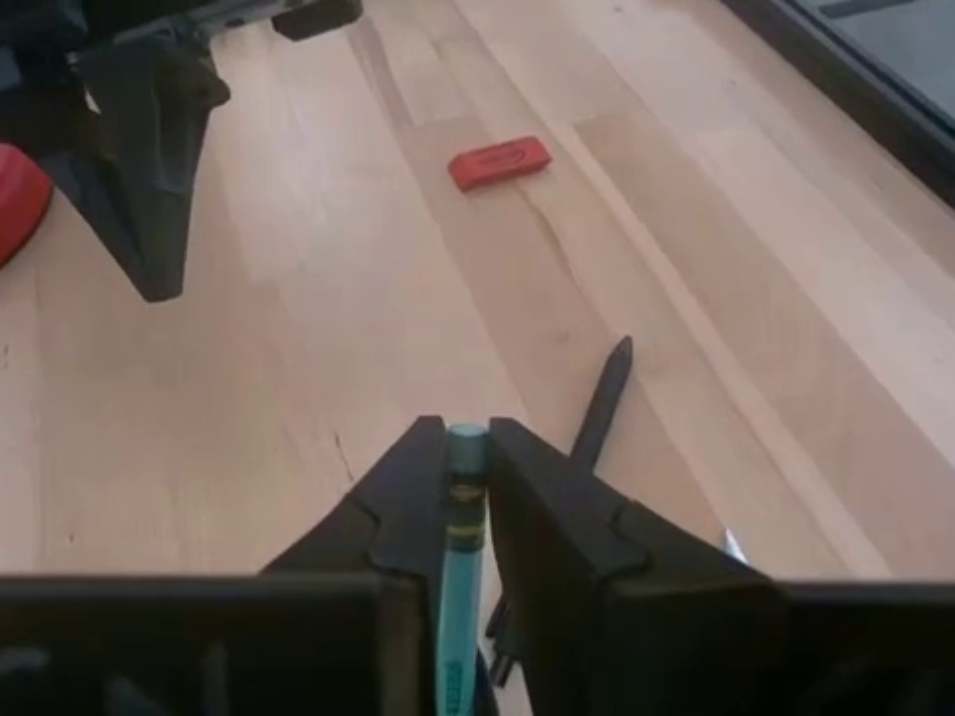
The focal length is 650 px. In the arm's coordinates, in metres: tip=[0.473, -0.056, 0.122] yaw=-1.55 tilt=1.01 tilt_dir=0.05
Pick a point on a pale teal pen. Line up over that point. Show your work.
Pale teal pen: pixel (464, 522)
Going straight down, the gripper lands at: (449, 652)
Offset right in the picture ≈ 0.000 m
Offset up in the picture ≈ -0.009 m (measured in the arm's xy plane; from this camera angle, the point appears above the landing spot)
Picture right, in the arm's axes = (cos(yaw), sin(yaw)) = (cos(-1.55), sin(-1.55)) = (0.021, -1.000)
Picture up, in the arm's axes = (-sin(yaw), cos(yaw)) = (1.000, 0.021)
Move = offset right * picture right + offset up * picture up = 0.000 * (0.021, -1.000) + (-0.009) * (1.000, 0.021) = (-0.009, 0.000) m
Goal = tip + move = (0.473, -0.056) + (-0.009, 0.000) = (0.464, -0.056) m
Distance to move = sqrt((-0.009)^2 + 0.000^2) = 0.009 m
Already lined up (within 0.02 m)? 0.009 < 0.02, so yes
